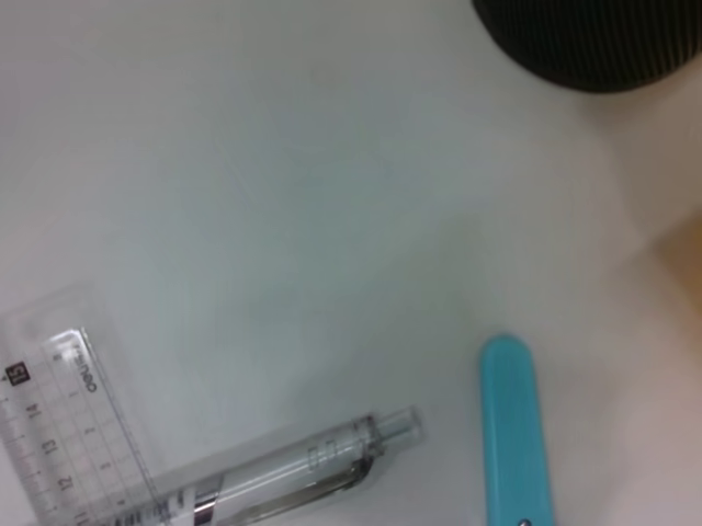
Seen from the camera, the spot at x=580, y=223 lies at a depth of 194 millimetres.
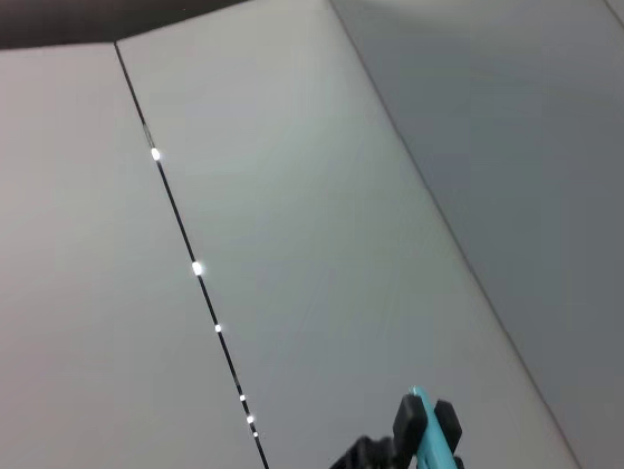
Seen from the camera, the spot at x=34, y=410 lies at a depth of 820 millimetres.
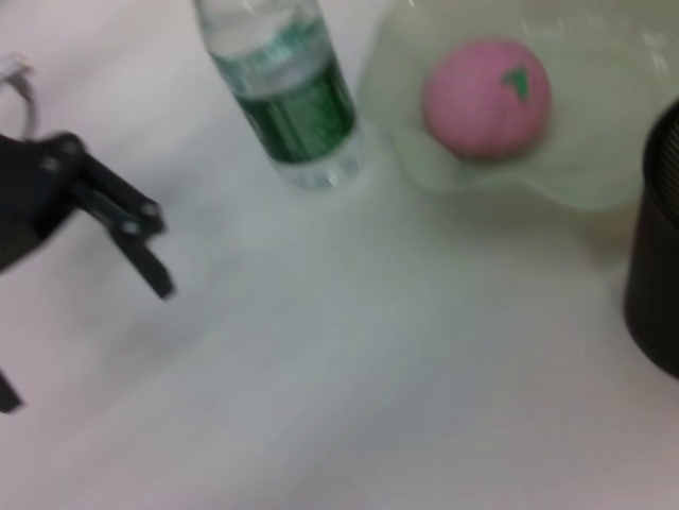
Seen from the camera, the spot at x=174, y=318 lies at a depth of 368 millimetres.
